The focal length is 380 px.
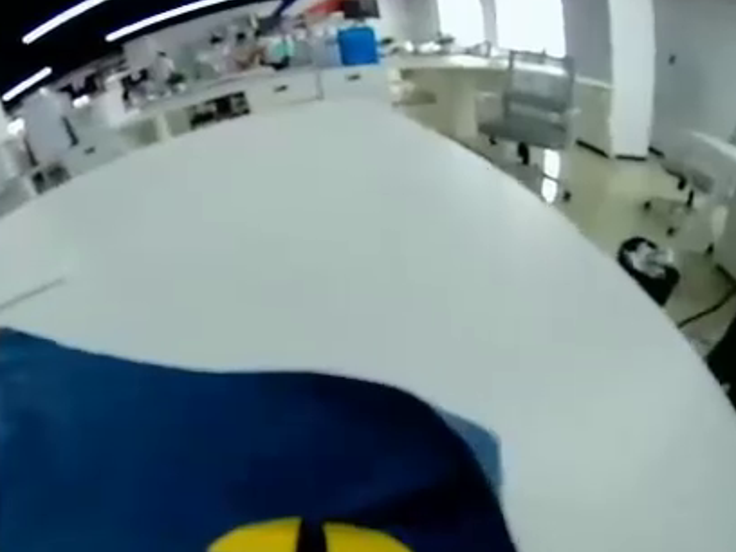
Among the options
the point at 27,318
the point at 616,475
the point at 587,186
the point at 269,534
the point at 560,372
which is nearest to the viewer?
the point at 269,534

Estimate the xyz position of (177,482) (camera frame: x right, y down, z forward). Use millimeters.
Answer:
(-74, 81, 120)

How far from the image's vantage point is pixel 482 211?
11.97 inches

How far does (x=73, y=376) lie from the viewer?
0.174 m

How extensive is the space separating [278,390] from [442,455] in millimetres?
76

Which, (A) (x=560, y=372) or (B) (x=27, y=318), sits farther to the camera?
(B) (x=27, y=318)

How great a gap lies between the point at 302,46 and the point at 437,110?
237.5 centimetres

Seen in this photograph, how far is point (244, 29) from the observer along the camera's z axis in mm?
4422

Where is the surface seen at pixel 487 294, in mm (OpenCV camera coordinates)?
(72, 9, 219)

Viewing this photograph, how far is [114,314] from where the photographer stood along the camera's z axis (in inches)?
8.90

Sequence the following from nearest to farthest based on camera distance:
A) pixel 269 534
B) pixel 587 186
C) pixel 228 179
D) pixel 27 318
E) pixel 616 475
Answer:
pixel 269 534 → pixel 616 475 → pixel 27 318 → pixel 228 179 → pixel 587 186

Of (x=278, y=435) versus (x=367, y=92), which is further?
(x=367, y=92)

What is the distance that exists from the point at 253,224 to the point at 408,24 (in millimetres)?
5835

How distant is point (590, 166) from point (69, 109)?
3837 mm

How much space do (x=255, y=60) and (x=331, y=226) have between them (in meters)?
5.471

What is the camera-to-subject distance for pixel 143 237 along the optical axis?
32.5cm

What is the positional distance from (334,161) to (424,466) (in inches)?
14.79

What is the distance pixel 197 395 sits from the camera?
0.522 feet

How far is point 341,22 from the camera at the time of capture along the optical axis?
4.478 meters

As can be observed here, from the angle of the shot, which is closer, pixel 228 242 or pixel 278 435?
pixel 278 435

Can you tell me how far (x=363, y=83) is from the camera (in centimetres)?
204.4

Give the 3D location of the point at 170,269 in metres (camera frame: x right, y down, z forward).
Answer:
(-0.151, -0.009, 0.266)

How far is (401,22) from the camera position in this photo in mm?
4687
